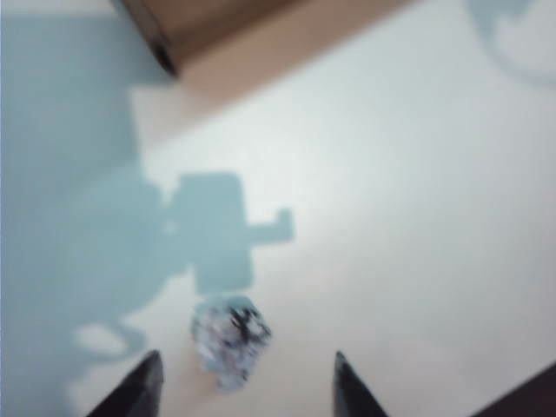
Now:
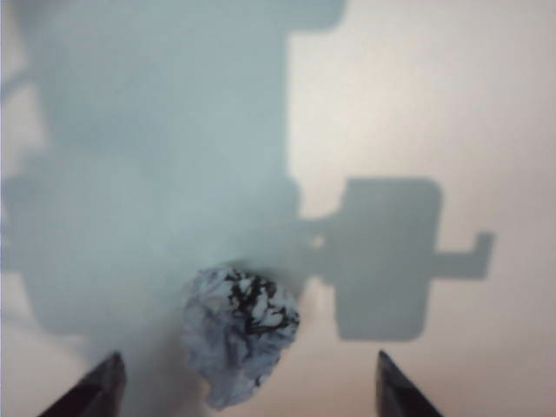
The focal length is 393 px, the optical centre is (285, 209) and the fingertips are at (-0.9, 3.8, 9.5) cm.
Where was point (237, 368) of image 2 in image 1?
[234, 369]
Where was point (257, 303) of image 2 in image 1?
[250, 321]
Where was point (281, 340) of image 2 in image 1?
[262, 346]
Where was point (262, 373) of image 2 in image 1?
[249, 371]
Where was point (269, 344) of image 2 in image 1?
[254, 350]
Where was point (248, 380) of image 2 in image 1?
[240, 377]
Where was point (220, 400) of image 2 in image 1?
[224, 392]
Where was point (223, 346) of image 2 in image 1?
[225, 354]
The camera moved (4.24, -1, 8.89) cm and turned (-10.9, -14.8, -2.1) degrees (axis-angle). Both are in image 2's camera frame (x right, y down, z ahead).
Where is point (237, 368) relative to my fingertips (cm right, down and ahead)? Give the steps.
Same point in image 1: (234, 369)
Lens distortion: small
Without the rotation = (234, 369) rotated by (10.9, 14.8, 2.1) degrees = (332, 287)
Parallax in x = 332 - 237 = 95 px
Pixels from centre = 332 - 285 = 47 px
Depth = (focal length * move right - pixels from centre * move ahead) / parallax = (393 * 4.24 - 47 * 8.89) / 95 = (1666.32 - 417.83) / 95 = 1248.49 / 95 = 13.1 cm
Right of the camera = (x - centre x) * depth / focal length = (237 - 285) * 13.1 / 393 = -1.6 cm
Down from the camera = (y - centre y) * depth / focal length = (368 - 209) * 13.1 / 393 = 5.3 cm
From the fingertips = (right, down, depth) - fingertips = (-1.6, 5.3, 13.1) - (-0.9, 3.8, 9.5) = (-0.7, 1.5, 3.6) cm
Between the fingers? no
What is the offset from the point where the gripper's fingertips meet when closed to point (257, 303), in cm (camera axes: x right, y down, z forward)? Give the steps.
Same point in image 1: (250, 321)
Lens distortion: small
Without the rotation = (250, 321) rotated by (10.9, 14.8, 2.1) degrees = (349, 244)
Parallax in x = 349 - 257 = 92 px
Pixels from centre = 349 - 285 = 64 px
Depth = (focal length * move right - pixels from centre * move ahead) / parallax = (393 * 4.24 - 64 * 8.89) / 92 = (1666.32 - 568.96) / 92 = 1097.36 / 92 = 11.9 cm
Right of the camera = (x - centre x) * depth / focal length = (257 - 285) * 11.9 / 393 = -0.8 cm
Down from the camera = (y - centre y) * depth / focal length = (303 - 209) * 11.9 / 393 = 2.8 cm
From the fingertips = (right, down, depth) - fingertips = (-0.8, 2.8, 11.9) - (-0.9, 3.8, 9.5) = (0.1, -1.0, 2.4) cm
Between the fingers? no
